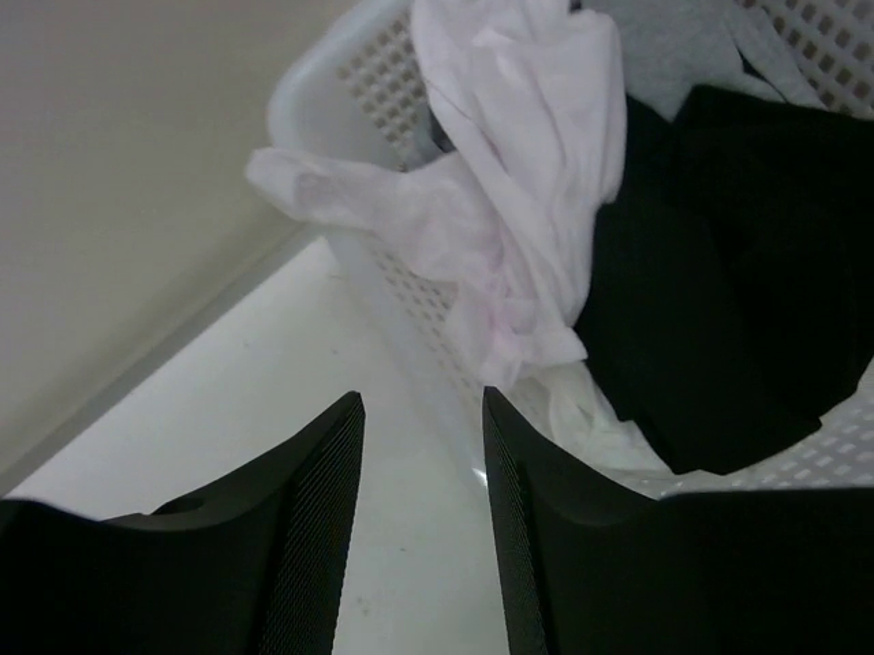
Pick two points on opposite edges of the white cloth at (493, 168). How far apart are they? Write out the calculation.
True size ≈ 15.1 cm
Endpoints: (409, 267), (615, 26)
Size in the image = √((615 - 409)² + (267 - 26)²) = 317 px
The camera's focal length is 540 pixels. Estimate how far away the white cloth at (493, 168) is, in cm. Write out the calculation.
Depth = focal length × true size / size in the image = 540 × 15.1 / 317 = 25.7 cm
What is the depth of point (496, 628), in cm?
30.8
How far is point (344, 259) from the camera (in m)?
0.271
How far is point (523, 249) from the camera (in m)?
0.246
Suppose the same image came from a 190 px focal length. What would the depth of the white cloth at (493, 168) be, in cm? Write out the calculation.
Depth = focal length × true size / size in the image = 190 × 15.1 / 317 = 9.1 cm
